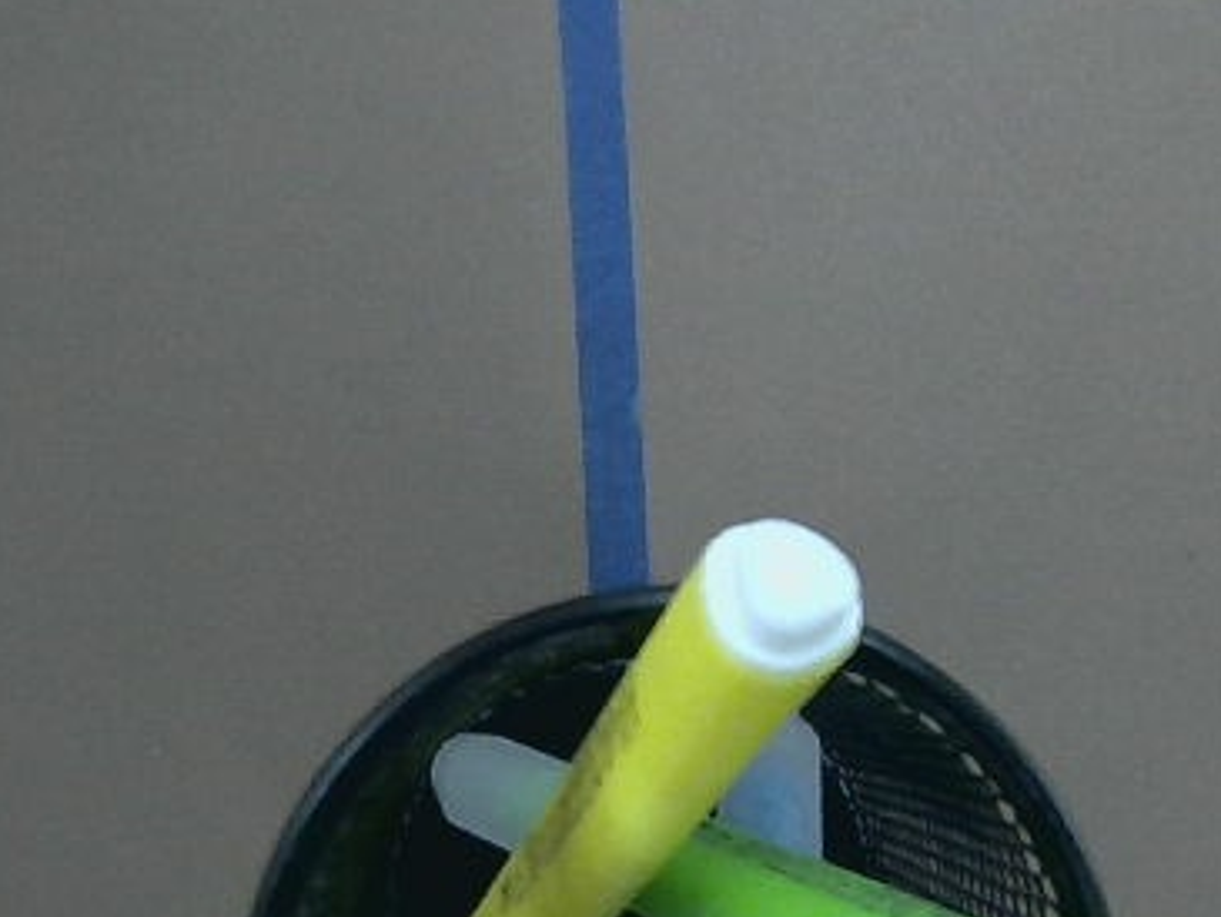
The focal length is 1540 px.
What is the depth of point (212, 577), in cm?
25.0
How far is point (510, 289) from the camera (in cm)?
25.4
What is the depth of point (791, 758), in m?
0.21
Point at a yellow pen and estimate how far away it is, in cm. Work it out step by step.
Pixel: (650, 778)
Edge pixels: (594, 731), (714, 811)
Size in pixels = √((714 - 594)² + (811 - 731)²) = 144 px
True size ≈ 1.5 cm
Depth = focal length · true size / size in pixels = 1540 · 1.5 / 144 = 16.0 cm
